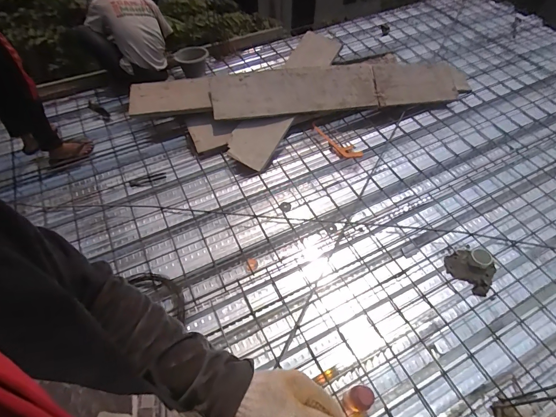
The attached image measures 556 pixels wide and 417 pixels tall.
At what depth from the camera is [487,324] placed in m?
1.58

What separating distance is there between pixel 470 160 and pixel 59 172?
284.3 cm

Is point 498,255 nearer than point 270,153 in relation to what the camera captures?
Yes

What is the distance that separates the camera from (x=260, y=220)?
6.304ft

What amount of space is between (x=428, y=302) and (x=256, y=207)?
107.0 centimetres

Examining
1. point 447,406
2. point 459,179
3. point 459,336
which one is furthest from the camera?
point 459,179

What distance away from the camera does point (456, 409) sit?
1362 millimetres

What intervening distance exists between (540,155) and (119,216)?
110.82 inches

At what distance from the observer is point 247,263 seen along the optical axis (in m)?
1.78

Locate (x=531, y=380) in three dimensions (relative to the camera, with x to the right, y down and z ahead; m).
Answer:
(1.083, 0.738, 1.421)

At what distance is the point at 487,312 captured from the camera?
162.1 cm

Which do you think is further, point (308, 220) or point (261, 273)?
point (308, 220)

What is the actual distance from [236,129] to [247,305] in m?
1.26

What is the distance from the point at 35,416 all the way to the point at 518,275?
2.10m

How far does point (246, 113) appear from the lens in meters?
2.32

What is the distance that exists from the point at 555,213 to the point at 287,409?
2.33m

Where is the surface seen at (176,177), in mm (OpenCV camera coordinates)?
(-671, -205, 2194)

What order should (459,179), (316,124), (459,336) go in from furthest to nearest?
(316,124) > (459,179) > (459,336)

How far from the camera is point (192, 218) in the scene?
197.9 cm

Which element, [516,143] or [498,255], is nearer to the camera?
[498,255]

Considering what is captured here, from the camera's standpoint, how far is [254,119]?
2.33m

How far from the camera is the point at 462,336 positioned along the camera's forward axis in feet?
5.07

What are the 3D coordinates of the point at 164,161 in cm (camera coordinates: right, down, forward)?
(-79.9, -33.0, 232.9)
